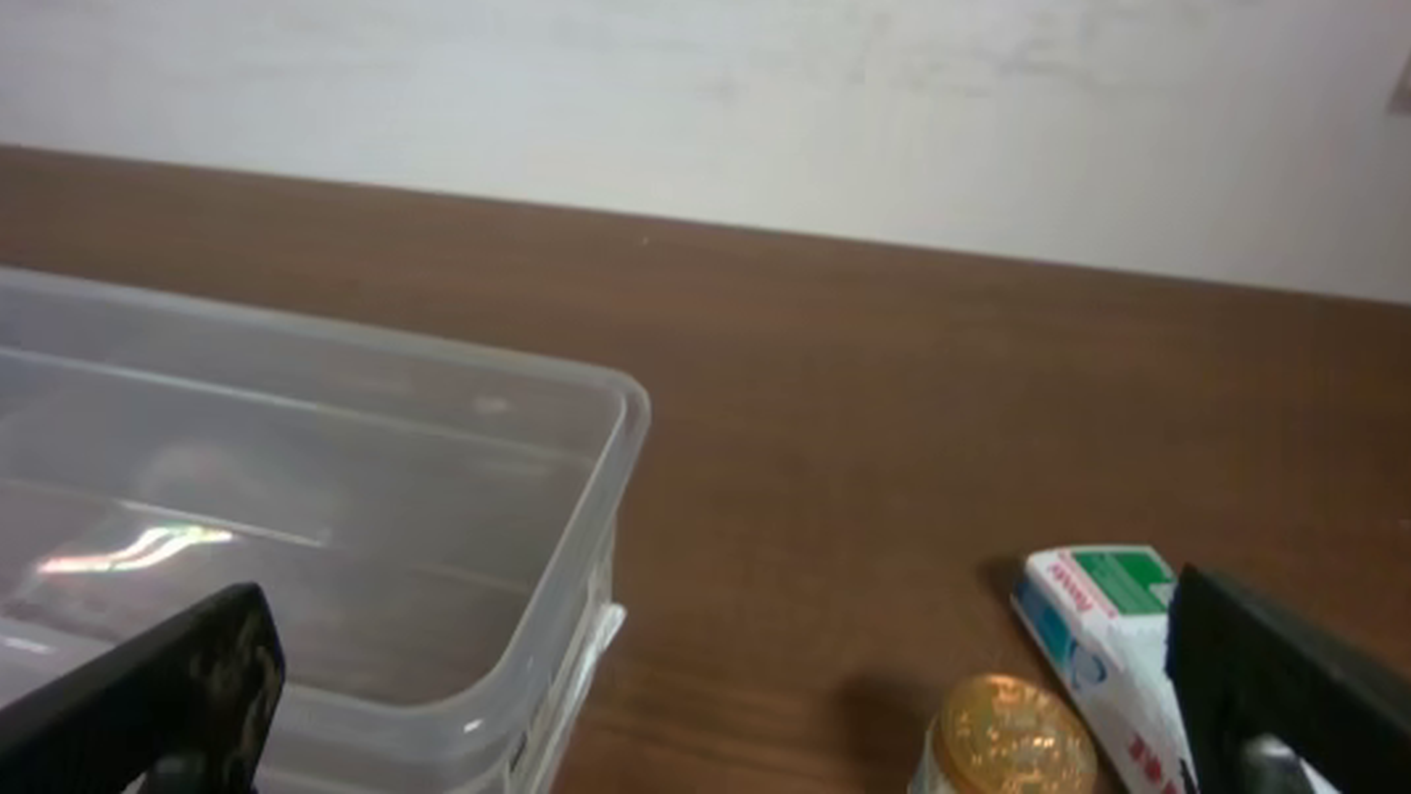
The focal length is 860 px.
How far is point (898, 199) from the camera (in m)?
0.61
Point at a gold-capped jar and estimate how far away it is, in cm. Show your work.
Pixel: (1008, 745)
Edge pixels: (927, 734), (1087, 734)
Span in the image = 1087 − 927 = 160 px
Physical span ≈ 4.2 cm
Depth = focal length × physical span ÷ span in the image = 860 × 4.2 ÷ 160 = 22.6 cm
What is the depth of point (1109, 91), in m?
0.56
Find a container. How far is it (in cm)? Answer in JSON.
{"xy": [130, 449], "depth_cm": 33.2}
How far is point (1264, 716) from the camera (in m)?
0.07
